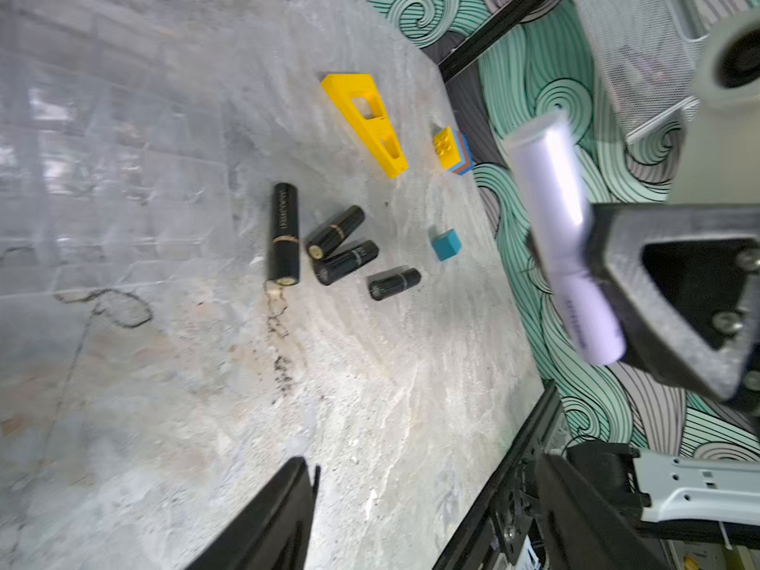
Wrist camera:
<question>Is the light blue block located at (445,244) less than 0.6 m from where the fingers end?</question>
<answer>yes</answer>
<question>Is the lavender tube located at (540,149) less than 0.04 m from where the fingers end?</question>
<answer>no</answer>
